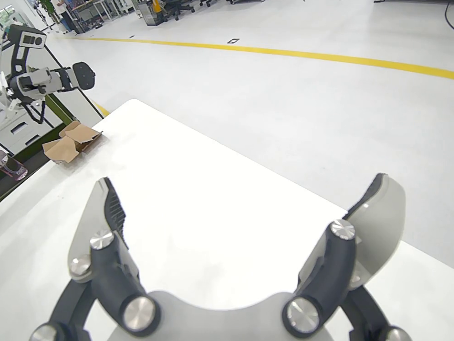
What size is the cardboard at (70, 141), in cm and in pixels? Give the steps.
Real size ≈ 13.1 cm
Opposite edges: (49, 158), (89, 128)
Size in the image = √((89 - 49)² + (158 - 128)²) = 50 px
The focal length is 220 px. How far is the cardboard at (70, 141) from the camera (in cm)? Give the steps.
Depth = focal length · real size / size in the image = 220 · 13.1 / 50 = 57.6 cm
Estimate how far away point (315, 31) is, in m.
2.148
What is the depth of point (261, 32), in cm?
241.1
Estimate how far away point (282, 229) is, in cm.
33.3
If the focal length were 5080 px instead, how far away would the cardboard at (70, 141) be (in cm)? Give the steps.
Depth = focal length · real size / size in the image = 5080 · 13.1 / 50 = 1331.0 cm
